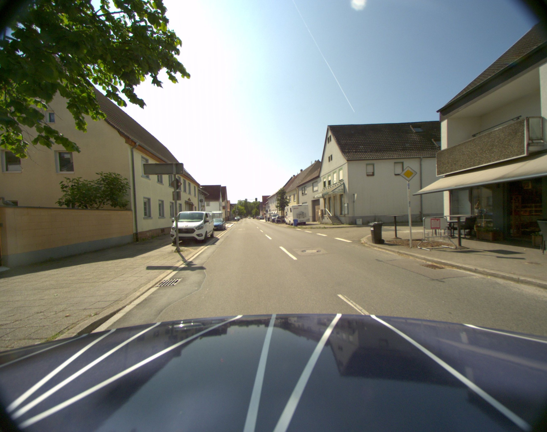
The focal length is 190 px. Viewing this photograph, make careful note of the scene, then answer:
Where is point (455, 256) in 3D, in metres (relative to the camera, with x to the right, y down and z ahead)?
(5.82, 1.23, 6.18)

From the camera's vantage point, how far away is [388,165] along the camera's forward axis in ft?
65.9

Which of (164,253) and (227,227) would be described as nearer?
(164,253)

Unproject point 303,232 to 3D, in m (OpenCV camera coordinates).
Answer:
(2.57, 1.27, 17.31)

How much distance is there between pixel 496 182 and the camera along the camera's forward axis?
6472 mm

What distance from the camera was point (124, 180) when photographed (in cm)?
1206

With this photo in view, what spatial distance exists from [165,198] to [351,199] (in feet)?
60.2

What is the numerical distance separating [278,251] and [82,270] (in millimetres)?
6951

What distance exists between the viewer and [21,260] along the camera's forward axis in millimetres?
6318

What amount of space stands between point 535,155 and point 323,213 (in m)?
18.0

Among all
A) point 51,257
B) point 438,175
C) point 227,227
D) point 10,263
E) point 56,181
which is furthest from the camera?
point 227,227

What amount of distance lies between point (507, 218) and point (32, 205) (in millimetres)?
23855

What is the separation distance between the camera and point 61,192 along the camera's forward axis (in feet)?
33.9

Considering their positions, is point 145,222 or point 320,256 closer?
point 320,256

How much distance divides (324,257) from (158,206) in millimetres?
15942

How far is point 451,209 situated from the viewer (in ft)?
32.1

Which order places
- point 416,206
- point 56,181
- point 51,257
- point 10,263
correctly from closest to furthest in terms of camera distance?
point 10,263 → point 51,257 → point 56,181 → point 416,206

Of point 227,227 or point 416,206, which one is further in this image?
point 227,227

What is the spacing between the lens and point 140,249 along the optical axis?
10.3m

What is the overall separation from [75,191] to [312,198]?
27.9m

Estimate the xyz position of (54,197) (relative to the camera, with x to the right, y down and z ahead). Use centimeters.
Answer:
(-1339, -123, 1167)

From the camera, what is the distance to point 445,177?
9339 millimetres

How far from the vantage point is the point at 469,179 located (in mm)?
8073
